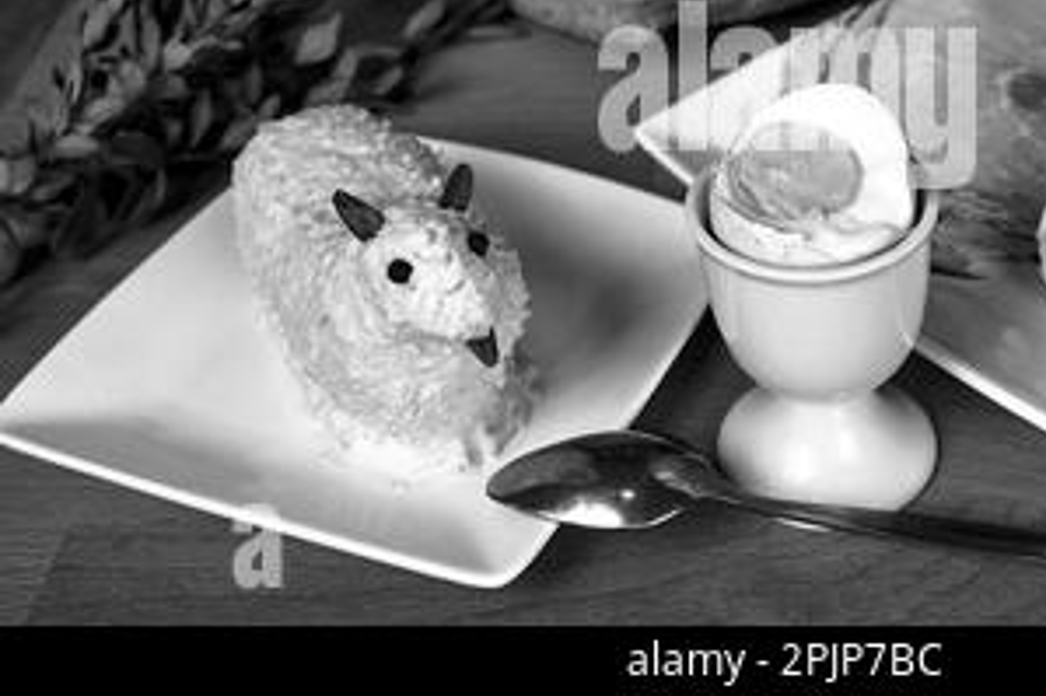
**Question:** Would you say the lamb-shaped butter at pixel (383, 288) or point (43, 145) is farther from the camera? Answer in a sentence.
**Answer:** Comparing the lamb-shaped butter at pixel (383, 288) with point (43, 145), the object at greater depth is point (43, 145).

**Question:** The white egg cup at pixel (823, 368) is how far from the camera, in centimetres? Answer in a sentence.
**Answer:** The z-distance from the camera to the white egg cup at pixel (823, 368) is 62.7 cm.

**Question:** In this picture, how far from the camera is the white egg at pixel (816, 180), in centimetres? Answer in a sentence.
**Answer:** The distance from the camera to the white egg at pixel (816, 180) is 61.3 cm.

**Question:** Measure the straight-line distance from the metal spoon at pixel (690, 480) to the white egg cup at pixel (823, 368). Answer in centimetres. Answer in a sentence.
**Answer:** Between the metal spoon at pixel (690, 480) and the white egg cup at pixel (823, 368), the distance is 3.6 cm.

**Question:** Measure the straight-line distance from the lamb-shaped butter at pixel (383, 288) to the white egg at pixel (816, 180). Answer in centimetres. Answer in a sentence.
**Answer:** The lamb-shaped butter at pixel (383, 288) and the white egg at pixel (816, 180) are 8.6 cm apart.

